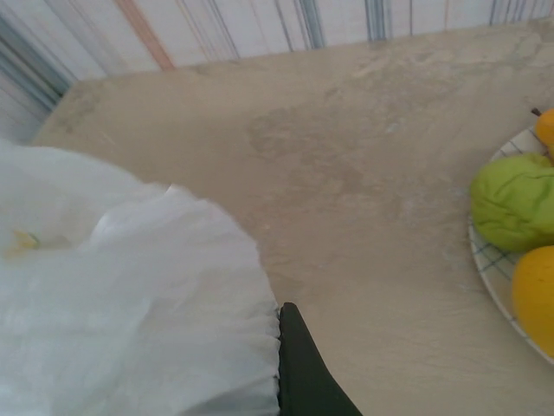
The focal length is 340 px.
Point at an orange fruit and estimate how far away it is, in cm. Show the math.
Location: (533, 273)
Edge pixels: (533, 250), (533, 341)
Size in pixels = 341 - 250 = 91 px
Physical size: about 5.4 cm
Distance from the camera = focal length * physical size / size in pixels = 340 * 5.4 / 91 = 20.2 cm
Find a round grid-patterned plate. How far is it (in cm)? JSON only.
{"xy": [495, 263], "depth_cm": 25.4}
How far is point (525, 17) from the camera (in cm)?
37.8
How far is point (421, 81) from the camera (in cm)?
38.4
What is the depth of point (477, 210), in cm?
24.9
